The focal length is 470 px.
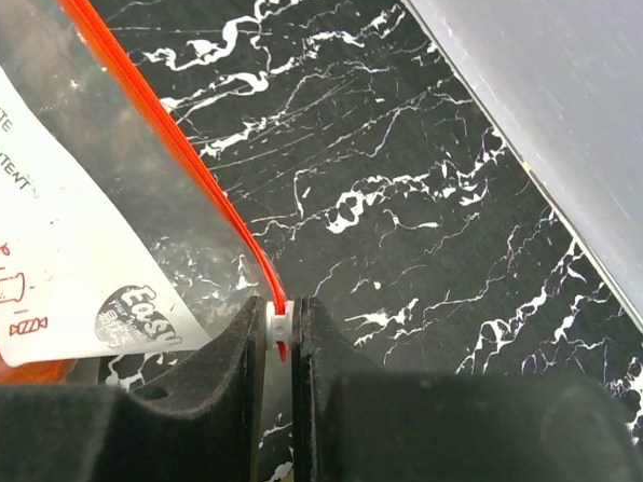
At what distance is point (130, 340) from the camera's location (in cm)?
14.0

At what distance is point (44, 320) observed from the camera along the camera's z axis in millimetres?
140

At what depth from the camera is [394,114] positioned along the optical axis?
0.41 meters

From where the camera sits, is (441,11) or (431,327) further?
(441,11)

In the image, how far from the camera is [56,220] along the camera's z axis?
0.15 m

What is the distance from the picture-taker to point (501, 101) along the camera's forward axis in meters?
0.45

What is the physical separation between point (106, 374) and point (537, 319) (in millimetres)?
344

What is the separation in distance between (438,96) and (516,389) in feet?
1.42

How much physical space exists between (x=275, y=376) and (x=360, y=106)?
0.23 meters

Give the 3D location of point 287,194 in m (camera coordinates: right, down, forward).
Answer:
(-0.026, -0.035, 0.360)

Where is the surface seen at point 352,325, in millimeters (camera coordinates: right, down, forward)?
(23, 63, 351)

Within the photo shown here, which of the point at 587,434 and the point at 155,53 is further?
the point at 155,53

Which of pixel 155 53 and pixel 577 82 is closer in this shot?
pixel 155 53

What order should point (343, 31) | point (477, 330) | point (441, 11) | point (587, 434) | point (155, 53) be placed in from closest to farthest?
point (587, 434)
point (155, 53)
point (477, 330)
point (343, 31)
point (441, 11)

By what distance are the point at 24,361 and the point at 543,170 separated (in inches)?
17.38

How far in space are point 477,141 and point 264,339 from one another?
0.36 meters

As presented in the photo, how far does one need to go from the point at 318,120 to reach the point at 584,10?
0.714ft

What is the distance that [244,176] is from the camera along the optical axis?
35.3cm

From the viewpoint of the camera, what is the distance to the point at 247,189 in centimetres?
35.1

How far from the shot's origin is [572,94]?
0.40 m

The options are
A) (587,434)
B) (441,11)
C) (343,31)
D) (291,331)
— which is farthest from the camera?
(441,11)

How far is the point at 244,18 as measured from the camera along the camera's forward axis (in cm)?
38.7

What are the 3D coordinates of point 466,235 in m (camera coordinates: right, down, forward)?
(0.124, -0.004, 0.404)
